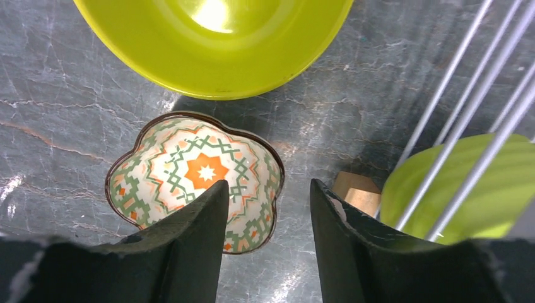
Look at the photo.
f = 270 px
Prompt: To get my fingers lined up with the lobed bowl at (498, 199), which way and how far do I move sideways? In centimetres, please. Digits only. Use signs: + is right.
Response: 11.3

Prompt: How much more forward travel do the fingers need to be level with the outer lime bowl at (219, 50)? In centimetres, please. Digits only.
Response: 5.6

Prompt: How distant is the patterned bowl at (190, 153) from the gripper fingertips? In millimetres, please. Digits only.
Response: 61

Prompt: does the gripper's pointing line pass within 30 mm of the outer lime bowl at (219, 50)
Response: No

